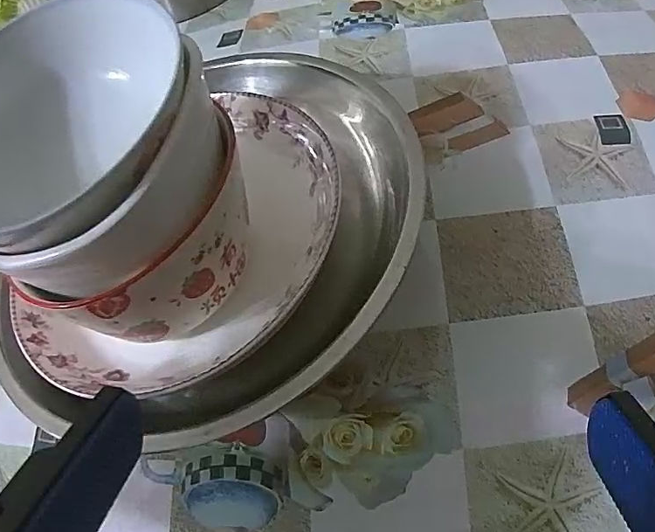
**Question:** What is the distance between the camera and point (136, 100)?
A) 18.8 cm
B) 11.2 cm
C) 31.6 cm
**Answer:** A) 18.8 cm

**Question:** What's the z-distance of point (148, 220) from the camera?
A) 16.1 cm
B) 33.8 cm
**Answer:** A) 16.1 cm

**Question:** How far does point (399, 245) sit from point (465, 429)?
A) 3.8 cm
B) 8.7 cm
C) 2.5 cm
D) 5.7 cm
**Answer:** B) 8.7 cm

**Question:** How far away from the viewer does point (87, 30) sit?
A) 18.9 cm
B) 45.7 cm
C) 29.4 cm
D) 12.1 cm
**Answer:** A) 18.9 cm

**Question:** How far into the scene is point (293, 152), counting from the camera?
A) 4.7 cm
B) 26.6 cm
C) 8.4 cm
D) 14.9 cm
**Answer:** B) 26.6 cm

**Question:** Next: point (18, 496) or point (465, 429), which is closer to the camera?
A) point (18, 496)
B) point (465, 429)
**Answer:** A) point (18, 496)

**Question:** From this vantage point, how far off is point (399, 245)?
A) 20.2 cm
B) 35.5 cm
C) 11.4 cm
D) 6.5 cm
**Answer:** A) 20.2 cm

